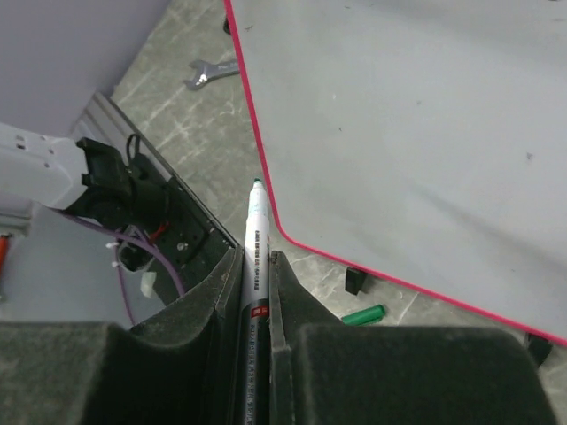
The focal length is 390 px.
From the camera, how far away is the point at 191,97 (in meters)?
0.560

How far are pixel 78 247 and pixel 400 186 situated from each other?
1.817 ft

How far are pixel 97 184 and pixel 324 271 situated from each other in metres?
0.259

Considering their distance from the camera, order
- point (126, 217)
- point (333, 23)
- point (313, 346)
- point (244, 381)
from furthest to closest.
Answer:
point (126, 217) > point (333, 23) > point (244, 381) > point (313, 346)

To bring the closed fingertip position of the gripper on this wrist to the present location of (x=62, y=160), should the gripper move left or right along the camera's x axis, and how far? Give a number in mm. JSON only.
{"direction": "left", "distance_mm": 216}

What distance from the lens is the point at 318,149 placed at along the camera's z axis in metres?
0.304

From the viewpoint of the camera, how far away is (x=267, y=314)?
113mm

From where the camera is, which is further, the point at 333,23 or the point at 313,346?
the point at 333,23

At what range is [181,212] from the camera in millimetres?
513

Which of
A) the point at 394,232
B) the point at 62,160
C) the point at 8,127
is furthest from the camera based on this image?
the point at 62,160

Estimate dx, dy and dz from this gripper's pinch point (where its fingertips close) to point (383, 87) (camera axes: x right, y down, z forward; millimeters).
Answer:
(73, -97, 93)

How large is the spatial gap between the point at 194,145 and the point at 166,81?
137 mm

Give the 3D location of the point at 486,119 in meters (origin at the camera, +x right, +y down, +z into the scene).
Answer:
(0.114, -0.052, 0.217)

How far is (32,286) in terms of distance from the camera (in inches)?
26.46

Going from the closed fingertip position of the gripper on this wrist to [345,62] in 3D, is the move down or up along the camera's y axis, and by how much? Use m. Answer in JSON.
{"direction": "up", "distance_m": 0.114}

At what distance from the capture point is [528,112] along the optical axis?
203 millimetres

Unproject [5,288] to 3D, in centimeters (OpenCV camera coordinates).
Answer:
(-53.5, 14.6, 71.8)

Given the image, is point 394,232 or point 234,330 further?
point 394,232

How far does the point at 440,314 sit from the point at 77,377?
1.191ft

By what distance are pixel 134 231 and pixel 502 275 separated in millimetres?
447

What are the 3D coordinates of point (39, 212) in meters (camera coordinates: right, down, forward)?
(-0.459, -0.001, 0.703)

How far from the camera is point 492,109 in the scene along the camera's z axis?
21.2cm

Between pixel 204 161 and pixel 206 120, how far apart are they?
60mm

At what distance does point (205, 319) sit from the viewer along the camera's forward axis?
82 mm

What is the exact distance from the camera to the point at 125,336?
39 millimetres

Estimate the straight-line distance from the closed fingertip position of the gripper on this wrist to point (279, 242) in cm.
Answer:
29.4

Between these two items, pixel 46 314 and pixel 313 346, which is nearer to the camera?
pixel 313 346
